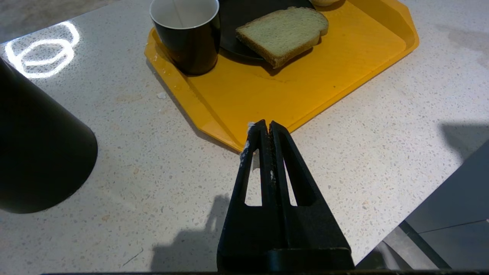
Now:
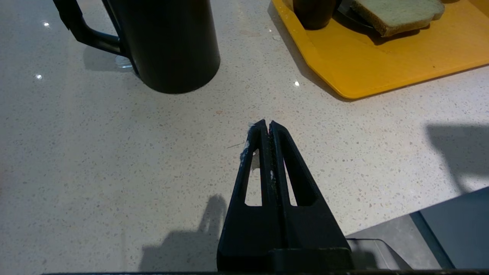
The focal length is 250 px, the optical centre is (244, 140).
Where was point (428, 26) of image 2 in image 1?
[319, 42]
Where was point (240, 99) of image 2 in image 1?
[129, 191]
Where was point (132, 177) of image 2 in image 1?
out of view
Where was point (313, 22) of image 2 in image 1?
[195, 69]
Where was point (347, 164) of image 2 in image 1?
hidden
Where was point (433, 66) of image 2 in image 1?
[333, 85]
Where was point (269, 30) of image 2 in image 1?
[152, 88]
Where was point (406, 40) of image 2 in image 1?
[302, 62]
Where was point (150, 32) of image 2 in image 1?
out of view
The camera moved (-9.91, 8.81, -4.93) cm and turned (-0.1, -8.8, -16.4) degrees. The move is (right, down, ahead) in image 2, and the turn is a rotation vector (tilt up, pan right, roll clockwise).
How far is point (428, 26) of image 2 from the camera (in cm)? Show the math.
Match in image 1: (319, 42)
Lens distortion: small
Without the rotation = (319, 42) rotated by (0.1, 8.8, 16.4) degrees = (390, 67)
Disparity in y = 67 - 26 = 41 px
Pixels from centre = 67 - 140 = -73 px
Depth = (focal length * move down - pixels from centre * move ahead) / disparity = (250 * 8.81 - (-73) * (-4.93)) / 41 = (2202.5 - 359.89) / 41 = 1842.61 / 41 = 44.9 cm
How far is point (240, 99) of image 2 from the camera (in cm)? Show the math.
Match in image 1: (129, 191)
Lens distortion: small
Without the rotation = (129, 191) rotated by (0.1, 8.8, 16.4) degrees = (163, 160)
Disparity in x = 163 - 240 = -77 px
Pixels from centre = 163 - 244 = -81 px
Depth = (focal length * move right - pixels from centre * move ahead) / disparity = (250 * (-9.91) - (-81) * (-4.93)) / (-77) = (-2477.5 - 399.33) / (-77) = -2876.83 / (-77) = 37.4 cm
